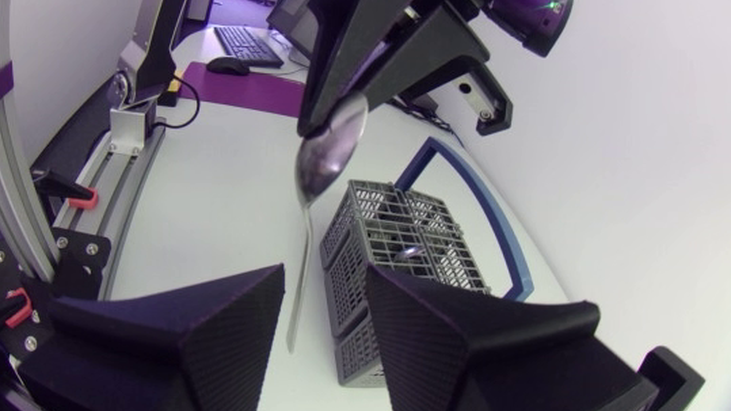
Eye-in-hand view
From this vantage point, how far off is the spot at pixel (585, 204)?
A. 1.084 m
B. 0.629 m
B
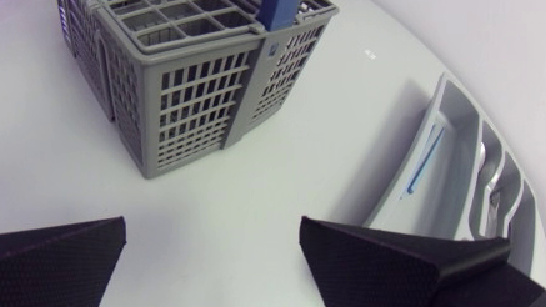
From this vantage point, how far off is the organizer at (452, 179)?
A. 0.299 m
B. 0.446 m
A
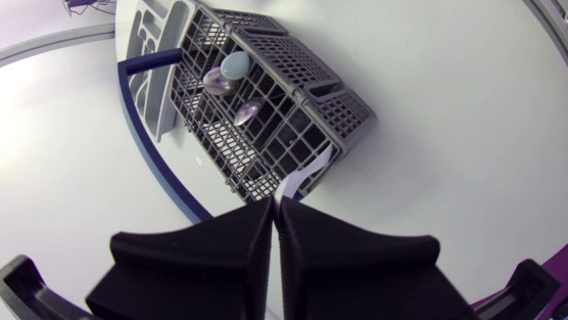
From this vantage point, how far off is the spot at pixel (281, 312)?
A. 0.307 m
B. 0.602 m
B
